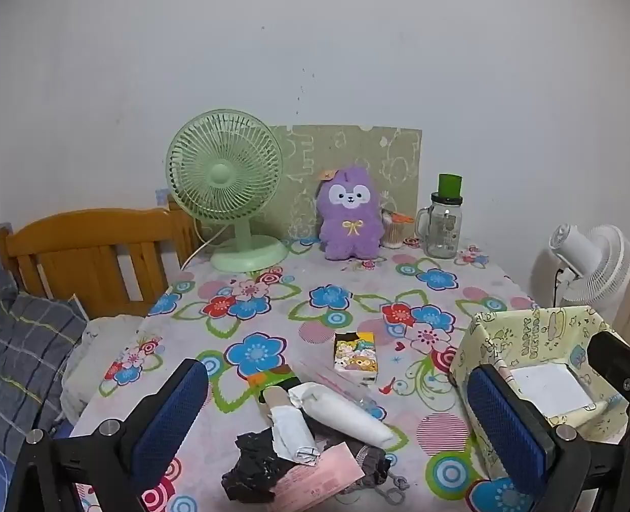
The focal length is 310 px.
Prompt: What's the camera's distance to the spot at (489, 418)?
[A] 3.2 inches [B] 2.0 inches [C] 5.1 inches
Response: A

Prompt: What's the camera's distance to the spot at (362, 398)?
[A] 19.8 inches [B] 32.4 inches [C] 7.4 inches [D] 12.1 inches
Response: D

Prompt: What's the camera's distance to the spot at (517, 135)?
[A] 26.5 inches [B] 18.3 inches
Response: A

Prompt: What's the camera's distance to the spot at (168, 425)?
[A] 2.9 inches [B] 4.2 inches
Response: A

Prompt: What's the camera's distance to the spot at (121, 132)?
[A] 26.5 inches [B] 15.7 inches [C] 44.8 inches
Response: A

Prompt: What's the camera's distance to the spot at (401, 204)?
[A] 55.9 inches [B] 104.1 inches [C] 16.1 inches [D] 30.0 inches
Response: D

